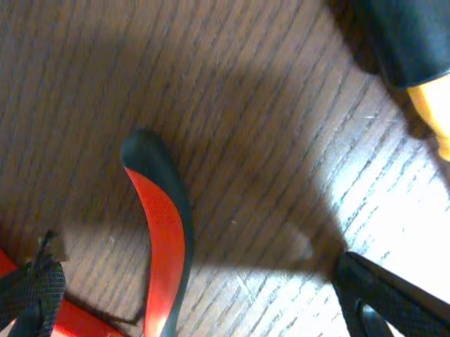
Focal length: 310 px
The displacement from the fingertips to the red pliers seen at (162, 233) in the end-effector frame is 0.010 meters left, 0.018 meters up and 0.001 meters back.
